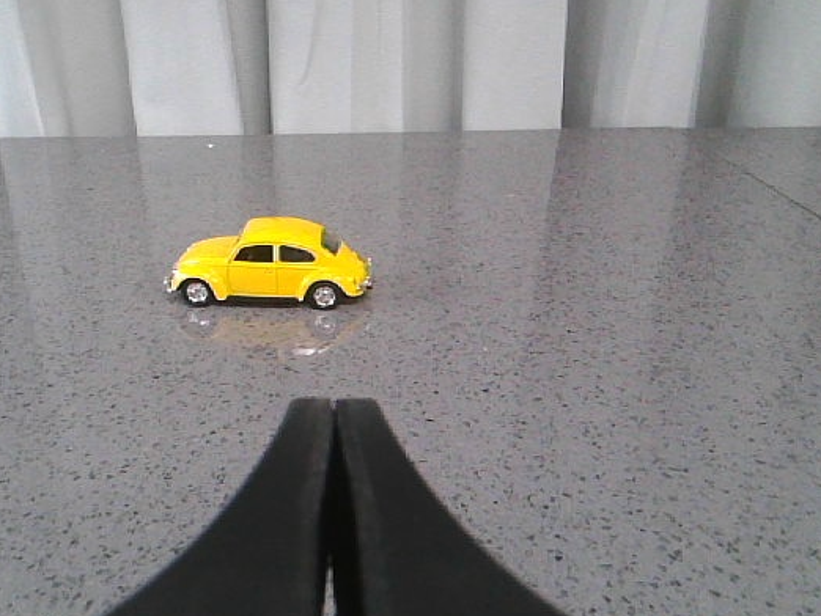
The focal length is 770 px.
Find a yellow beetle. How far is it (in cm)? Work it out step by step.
Pixel: (283, 258)
Opposite edges: (178, 260), (370, 264)
Span in the image = sqrt((370 - 178)^2 + (264 - 260)^2) = 192 px
Real span ≈ 10.4 cm
Distance = focal length * real span / span in the image = 770 * 10.4 / 192 = 41.7 cm
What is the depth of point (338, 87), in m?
0.727
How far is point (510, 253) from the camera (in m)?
0.476
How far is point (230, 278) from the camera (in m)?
0.408
